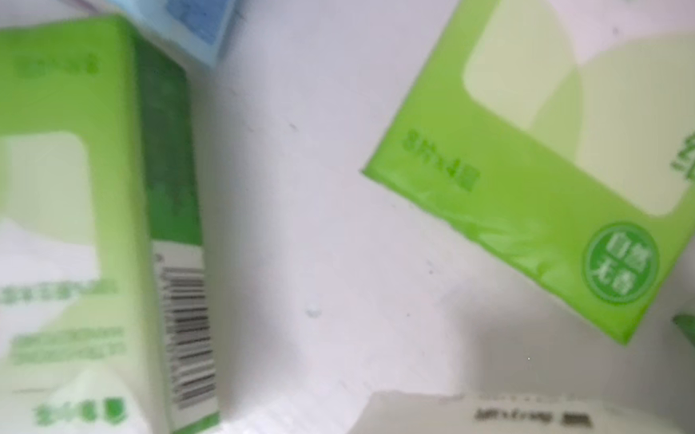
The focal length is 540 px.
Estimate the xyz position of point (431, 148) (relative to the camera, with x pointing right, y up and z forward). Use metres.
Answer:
(0.014, 0.010, 0.090)

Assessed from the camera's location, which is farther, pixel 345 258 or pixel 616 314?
pixel 345 258

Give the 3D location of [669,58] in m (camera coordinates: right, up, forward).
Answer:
(0.050, 0.024, 0.078)

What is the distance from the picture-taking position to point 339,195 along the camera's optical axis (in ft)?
0.400

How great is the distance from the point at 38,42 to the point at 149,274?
4.0 centimetres

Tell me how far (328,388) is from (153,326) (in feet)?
0.116

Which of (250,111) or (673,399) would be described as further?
(250,111)

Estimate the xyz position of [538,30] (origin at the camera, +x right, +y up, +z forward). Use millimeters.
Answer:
(31, 28, 85)

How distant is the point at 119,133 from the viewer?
0.109 meters

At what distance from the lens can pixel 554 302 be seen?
0.346 ft

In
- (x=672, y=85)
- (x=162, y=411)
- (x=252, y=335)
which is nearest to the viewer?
(x=672, y=85)

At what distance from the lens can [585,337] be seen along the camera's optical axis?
4.05 inches

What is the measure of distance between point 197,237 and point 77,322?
0.026 metres

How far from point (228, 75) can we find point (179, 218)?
3.2cm

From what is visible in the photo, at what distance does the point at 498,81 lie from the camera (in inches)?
3.42

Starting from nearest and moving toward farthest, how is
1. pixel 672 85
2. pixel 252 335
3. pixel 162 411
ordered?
1. pixel 672 85
2. pixel 162 411
3. pixel 252 335

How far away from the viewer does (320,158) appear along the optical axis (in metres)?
0.124

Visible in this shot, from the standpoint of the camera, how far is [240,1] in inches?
5.22

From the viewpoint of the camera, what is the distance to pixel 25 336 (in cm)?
11.0

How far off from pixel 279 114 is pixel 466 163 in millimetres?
53

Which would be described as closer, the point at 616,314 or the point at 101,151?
the point at 616,314

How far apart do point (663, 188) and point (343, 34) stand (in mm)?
74

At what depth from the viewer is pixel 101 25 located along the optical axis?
0.371ft
